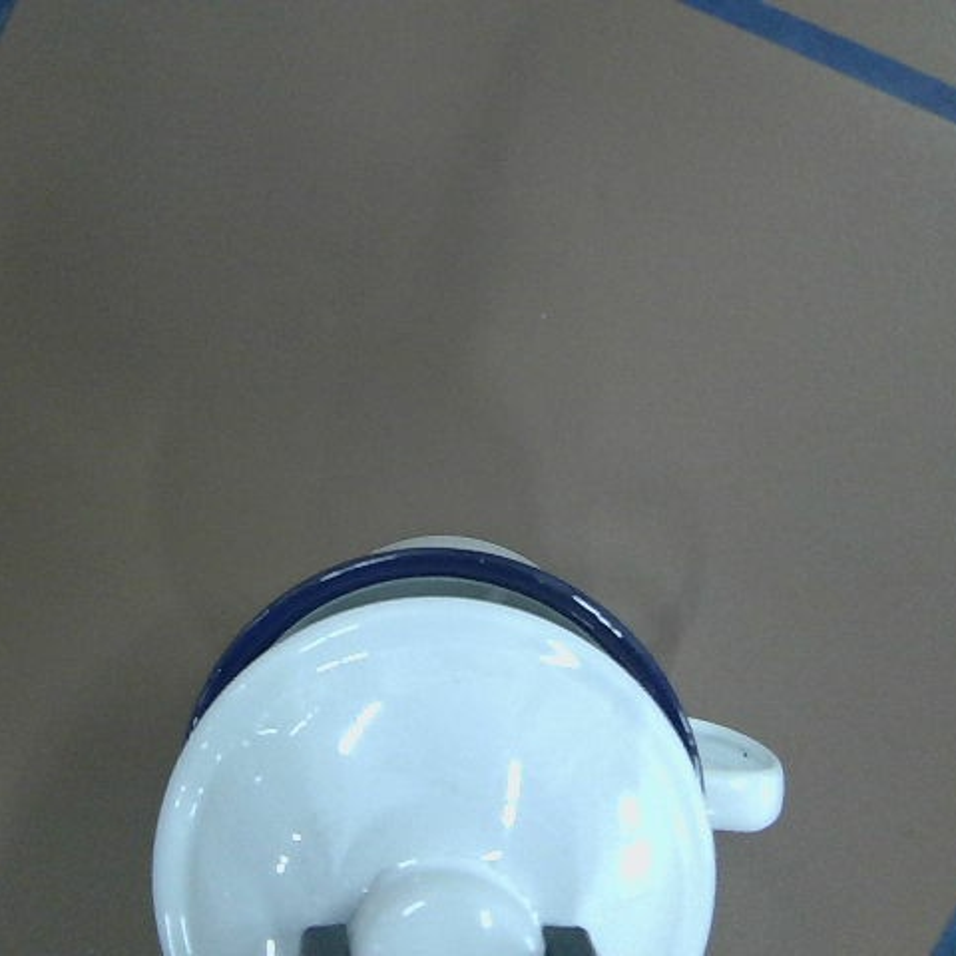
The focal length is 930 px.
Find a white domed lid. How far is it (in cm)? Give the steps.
Position in the image: (435, 735)
Edges: (172, 776), (696, 776)
Apparent size = 696 - 172 = 524 px
Physical size ≈ 8.7 cm
Depth = focal length × physical size / apparent size = 930 × 8.7 / 524 = 15.4 cm
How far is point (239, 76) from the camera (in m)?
0.289
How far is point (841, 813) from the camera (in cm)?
27.9
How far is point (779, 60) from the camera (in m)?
0.273
